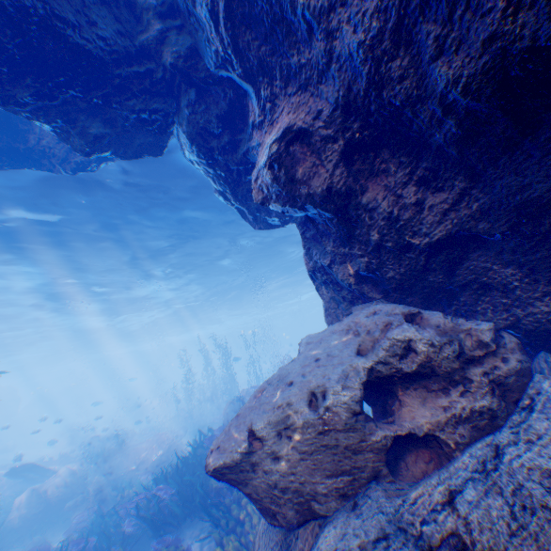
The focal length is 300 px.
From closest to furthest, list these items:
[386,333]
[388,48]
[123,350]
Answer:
[388,48], [386,333], [123,350]

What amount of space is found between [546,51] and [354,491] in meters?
4.23

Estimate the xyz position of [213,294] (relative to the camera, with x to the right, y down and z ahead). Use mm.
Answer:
(-6875, 2093, 33495)

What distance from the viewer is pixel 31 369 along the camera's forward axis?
181 feet

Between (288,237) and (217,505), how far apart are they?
53.3ft

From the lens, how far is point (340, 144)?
3718mm

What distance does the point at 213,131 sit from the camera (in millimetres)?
5579

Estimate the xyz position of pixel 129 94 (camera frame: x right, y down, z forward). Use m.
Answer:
(-2.51, -3.12, 5.10)

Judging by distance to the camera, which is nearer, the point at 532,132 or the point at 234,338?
the point at 532,132

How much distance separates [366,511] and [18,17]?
699 cm

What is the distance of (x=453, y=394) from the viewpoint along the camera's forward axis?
136 inches

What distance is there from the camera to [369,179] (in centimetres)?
381

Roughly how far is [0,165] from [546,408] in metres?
11.8

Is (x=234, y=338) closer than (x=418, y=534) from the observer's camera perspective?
No

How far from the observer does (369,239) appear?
14.0ft

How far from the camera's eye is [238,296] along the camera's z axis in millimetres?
37707

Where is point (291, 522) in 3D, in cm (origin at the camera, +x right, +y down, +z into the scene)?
(18, 293, 363)

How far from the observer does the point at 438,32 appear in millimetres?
2366

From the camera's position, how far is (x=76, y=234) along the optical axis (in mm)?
14395

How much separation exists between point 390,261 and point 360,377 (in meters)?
1.68

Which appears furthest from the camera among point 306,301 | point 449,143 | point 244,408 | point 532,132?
point 306,301

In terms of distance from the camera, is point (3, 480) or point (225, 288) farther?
point (225, 288)

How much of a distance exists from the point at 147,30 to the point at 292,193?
3.51 m
